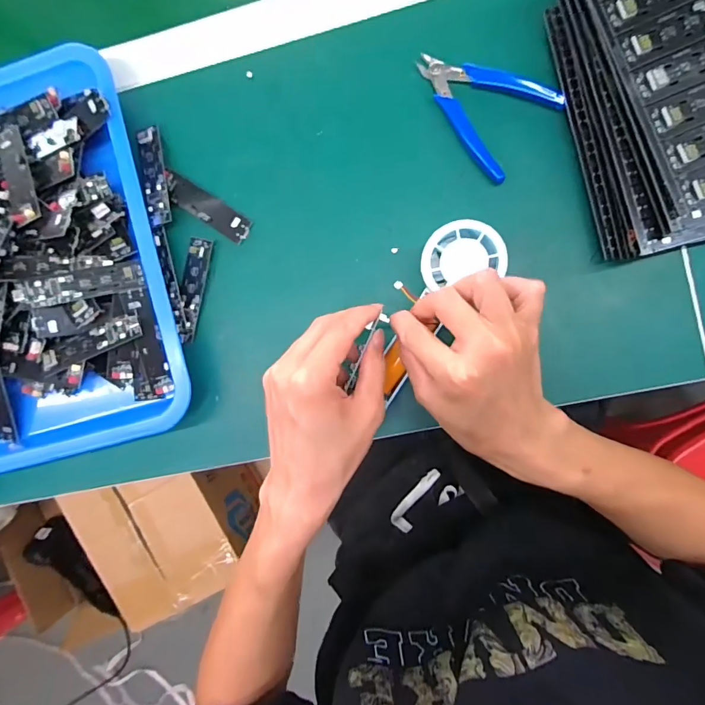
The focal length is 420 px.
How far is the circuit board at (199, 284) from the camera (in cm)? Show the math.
Edge pixels: (203, 239), (183, 343)
Real size ≈ 9.3 cm
Size in pixels = sqrt((203 - 183)^2 + (343 - 239)^2) = 106 px
Distance from the camera = focal length * real size / size in pixels = 420 * 9.3 / 106 = 36.8 cm
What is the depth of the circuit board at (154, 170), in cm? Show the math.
Edge pixels: (145, 128), (162, 226)
Real size ≈ 8.6 cm
Size in pixels = sqrt((162 - 145)^2 + (226 - 128)^2) = 99 px
Distance from the camera = focal length * real size / size in pixels = 420 * 8.6 / 99 = 36.5 cm
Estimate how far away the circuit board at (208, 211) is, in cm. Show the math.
Edge pixels: (167, 183), (249, 234)
Real size ≈ 8.4 cm
Size in pixels = sqrt((249 - 167)^2 + (234 - 183)^2) = 97 px
Distance from the camera = focal length * real size / size in pixels = 420 * 8.4 / 97 = 36.4 cm
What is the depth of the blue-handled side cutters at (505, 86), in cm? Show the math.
Edge pixels: (417, 63), (564, 106)
Real size ≈ 12.3 cm
Size in pixels = sqrt((564 - 417)^2 + (106 - 63)^2) = 153 px
Distance from the camera = focal length * real size / size in pixels = 420 * 12.3 / 153 = 33.8 cm
